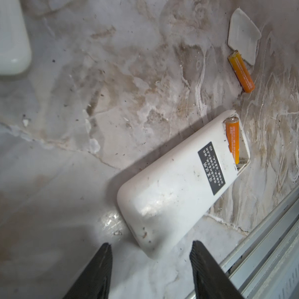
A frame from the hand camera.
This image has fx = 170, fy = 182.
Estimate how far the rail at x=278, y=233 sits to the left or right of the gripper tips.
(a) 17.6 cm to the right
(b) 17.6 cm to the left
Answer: a
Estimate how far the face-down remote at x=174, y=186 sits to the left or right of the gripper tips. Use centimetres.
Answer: 1.7 cm to the right
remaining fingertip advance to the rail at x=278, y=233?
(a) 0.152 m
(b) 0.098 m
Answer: b
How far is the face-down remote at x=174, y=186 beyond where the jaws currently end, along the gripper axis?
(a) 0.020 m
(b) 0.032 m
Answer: b
